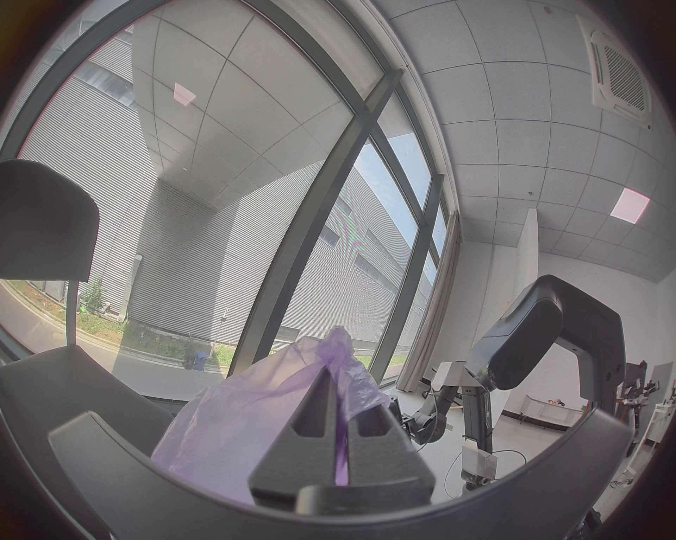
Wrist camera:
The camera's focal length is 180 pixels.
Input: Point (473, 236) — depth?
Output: 302 cm.
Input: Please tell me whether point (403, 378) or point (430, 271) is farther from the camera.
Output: Point (430, 271).
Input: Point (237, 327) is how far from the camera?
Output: 78 cm.
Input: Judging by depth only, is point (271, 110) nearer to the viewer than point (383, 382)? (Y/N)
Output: Y.
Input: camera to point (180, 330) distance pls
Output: 59 cm.
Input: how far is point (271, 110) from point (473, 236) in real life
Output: 381 cm.
